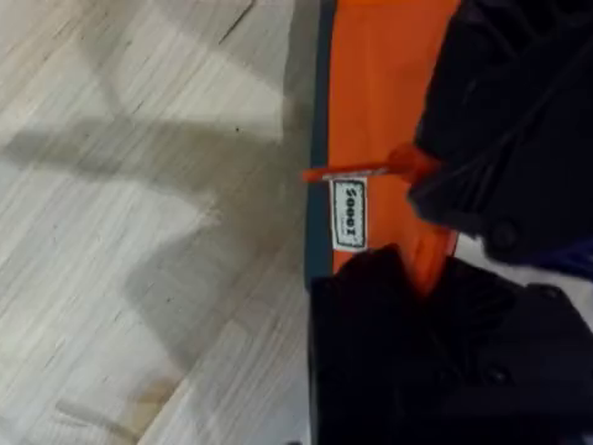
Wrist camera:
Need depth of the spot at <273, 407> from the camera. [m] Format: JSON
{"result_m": 0.252}

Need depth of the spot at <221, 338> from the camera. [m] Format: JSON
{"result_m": 0.244}

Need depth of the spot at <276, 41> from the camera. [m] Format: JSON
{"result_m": 0.245}

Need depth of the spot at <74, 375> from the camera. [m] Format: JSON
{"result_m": 0.227}

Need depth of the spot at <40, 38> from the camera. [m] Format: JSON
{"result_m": 0.218}

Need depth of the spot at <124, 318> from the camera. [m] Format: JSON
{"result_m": 0.232}

